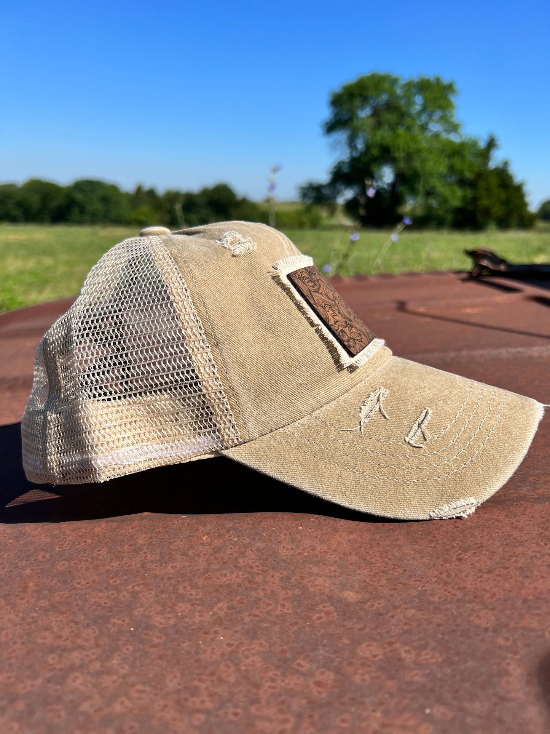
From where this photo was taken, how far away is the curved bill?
17.9 in.
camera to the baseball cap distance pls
18.0 in.
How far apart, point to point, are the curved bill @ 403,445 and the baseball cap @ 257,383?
3.2 in.
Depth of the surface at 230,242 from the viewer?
19.5 in.
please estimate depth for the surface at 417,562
16.7 in.
